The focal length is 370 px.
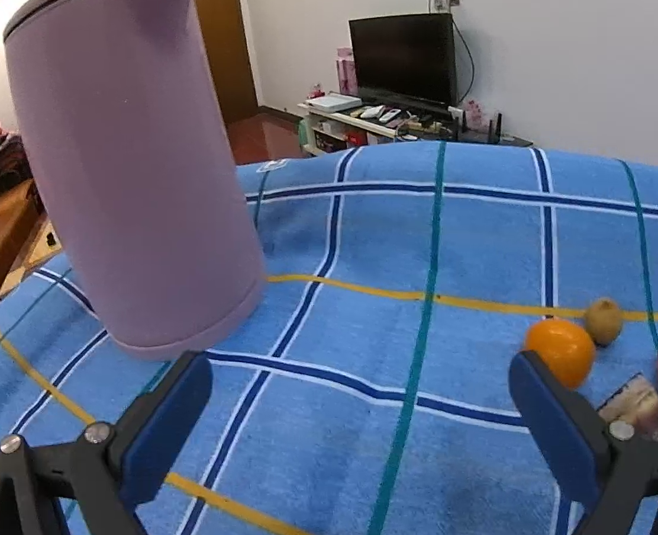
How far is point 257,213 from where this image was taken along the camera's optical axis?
0.31m

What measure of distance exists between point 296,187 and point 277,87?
3638mm

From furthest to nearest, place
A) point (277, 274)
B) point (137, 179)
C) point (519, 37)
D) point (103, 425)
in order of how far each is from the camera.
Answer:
point (519, 37) → point (277, 274) → point (137, 179) → point (103, 425)

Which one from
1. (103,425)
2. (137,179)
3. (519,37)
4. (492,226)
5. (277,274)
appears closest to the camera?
(103,425)

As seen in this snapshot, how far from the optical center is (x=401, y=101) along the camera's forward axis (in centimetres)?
169.7

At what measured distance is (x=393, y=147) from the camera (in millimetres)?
282

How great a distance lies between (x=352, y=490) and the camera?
0.437 feet

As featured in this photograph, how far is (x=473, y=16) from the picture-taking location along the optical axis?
1226mm

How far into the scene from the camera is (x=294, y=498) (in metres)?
0.13

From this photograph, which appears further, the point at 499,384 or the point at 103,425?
the point at 499,384

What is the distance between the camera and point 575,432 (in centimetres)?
6.3

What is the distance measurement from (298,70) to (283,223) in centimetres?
307.2

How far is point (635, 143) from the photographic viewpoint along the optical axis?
87.2 centimetres

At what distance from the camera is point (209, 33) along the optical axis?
3274 mm

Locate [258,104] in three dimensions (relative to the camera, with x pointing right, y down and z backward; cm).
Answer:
(-86.6, -192.2, -396.4)

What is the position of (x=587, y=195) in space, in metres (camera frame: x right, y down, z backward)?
(0.184, -0.051, -0.208)

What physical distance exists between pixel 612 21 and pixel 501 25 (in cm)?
51.0

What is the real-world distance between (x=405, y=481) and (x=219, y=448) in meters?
0.09

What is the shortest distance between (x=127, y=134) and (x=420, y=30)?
1653 mm

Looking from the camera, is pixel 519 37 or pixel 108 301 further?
pixel 519 37

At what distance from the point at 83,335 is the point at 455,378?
268 mm

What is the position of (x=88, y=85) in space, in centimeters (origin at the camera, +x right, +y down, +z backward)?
(-11.6, -8.3, -12.8)

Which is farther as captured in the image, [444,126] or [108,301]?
[444,126]
